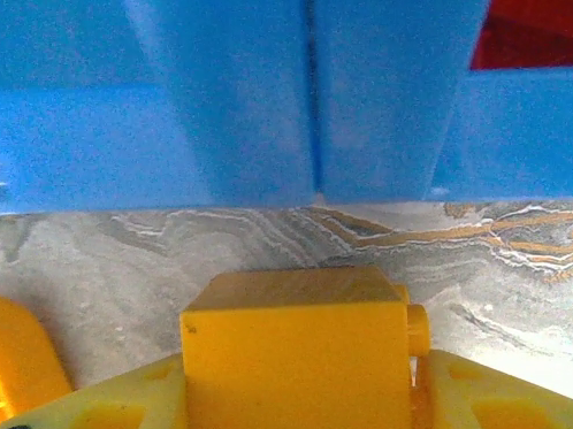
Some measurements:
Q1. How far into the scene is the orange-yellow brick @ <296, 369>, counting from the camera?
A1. Its depth is about 73 millimetres.

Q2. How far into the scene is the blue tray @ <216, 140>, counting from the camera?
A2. Its depth is about 48 millimetres.

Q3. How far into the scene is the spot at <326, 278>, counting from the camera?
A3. Its depth is about 96 millimetres.

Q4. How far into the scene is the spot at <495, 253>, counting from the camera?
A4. Its depth is about 106 millimetres.

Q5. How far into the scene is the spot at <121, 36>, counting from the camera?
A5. Its depth is about 106 millimetres.

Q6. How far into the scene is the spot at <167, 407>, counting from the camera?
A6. Its depth is about 69 millimetres.

